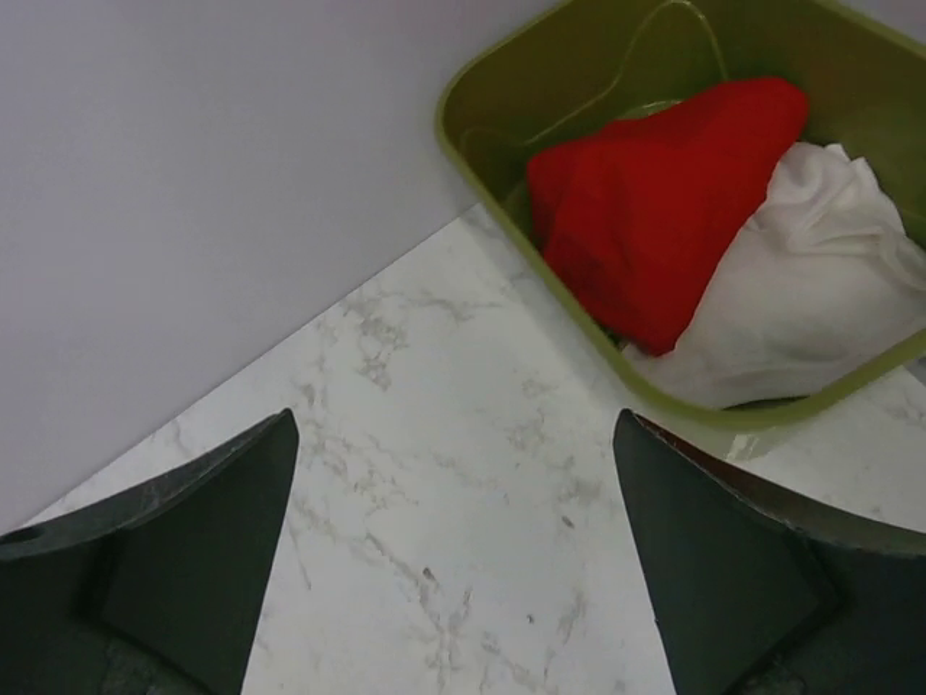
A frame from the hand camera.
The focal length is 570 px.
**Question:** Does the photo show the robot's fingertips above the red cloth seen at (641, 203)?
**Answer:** no

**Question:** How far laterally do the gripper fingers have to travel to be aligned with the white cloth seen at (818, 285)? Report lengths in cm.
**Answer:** right 27.5cm

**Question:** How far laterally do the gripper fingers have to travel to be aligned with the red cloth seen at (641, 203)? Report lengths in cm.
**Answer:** right 14.2cm

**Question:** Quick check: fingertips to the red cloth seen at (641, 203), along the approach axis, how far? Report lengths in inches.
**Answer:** 11.0in

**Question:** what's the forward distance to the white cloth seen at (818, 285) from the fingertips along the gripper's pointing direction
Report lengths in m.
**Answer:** 0.229m

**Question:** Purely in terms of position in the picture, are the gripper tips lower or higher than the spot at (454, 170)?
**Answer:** lower

